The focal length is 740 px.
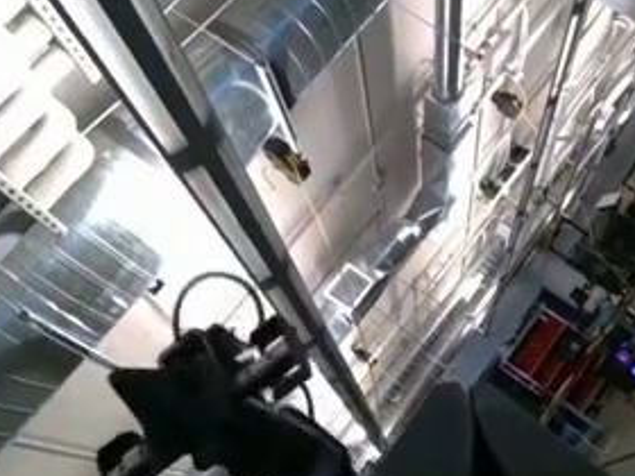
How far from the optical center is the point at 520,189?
200.64 inches

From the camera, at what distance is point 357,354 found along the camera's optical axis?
203.67 inches

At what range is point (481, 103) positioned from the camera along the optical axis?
186.57 inches

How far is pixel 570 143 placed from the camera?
200.75 inches

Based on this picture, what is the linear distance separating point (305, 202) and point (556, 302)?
200.3 centimetres

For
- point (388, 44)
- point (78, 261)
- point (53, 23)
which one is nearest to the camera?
point (53, 23)

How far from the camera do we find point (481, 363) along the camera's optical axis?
5.058 metres

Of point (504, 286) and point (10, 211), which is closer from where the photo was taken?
point (10, 211)

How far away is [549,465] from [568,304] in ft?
17.122

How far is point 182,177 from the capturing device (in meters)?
2.657

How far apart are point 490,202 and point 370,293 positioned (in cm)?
107.8

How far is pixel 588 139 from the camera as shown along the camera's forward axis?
508.4cm

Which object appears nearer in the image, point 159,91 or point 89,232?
point 159,91

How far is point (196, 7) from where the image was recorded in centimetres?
292.7

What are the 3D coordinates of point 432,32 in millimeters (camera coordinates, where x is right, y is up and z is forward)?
(673, 1179, 4294)

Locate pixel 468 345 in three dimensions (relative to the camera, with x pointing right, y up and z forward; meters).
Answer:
(1.076, -0.764, 5.104)

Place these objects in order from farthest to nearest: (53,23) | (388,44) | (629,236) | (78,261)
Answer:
(629,236) → (388,44) → (78,261) → (53,23)

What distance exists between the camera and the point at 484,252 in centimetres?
513.1

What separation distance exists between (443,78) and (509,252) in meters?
1.512

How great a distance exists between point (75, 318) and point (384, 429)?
9.653ft

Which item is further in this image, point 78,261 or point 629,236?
point 629,236

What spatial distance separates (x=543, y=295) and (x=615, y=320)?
526 mm

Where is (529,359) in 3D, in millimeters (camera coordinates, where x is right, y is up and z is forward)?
(1494, -851, 4998)
